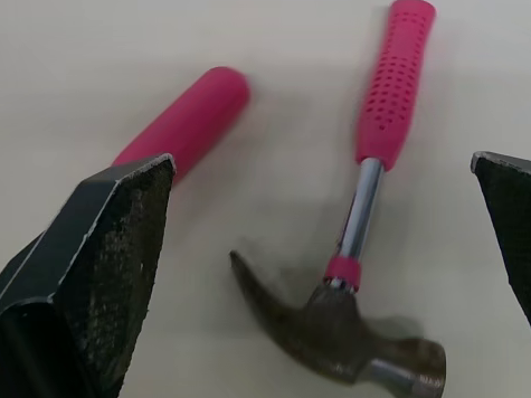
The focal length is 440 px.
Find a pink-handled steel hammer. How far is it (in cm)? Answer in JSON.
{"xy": [380, 114], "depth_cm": 17.5}
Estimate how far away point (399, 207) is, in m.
0.156
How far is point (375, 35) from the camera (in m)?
0.210
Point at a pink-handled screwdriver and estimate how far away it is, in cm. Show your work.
Position in the image: (187, 125)
Endpoints: (167, 108), (209, 151)
Size in pixels = √((209 - 167)² + (151 - 108)²) = 60 px
Actual size ≈ 2.3 cm
Distance from the camera = focal length · actual size / size in pixels = 440 · 2.3 / 60 = 16.9 cm
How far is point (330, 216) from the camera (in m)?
0.155
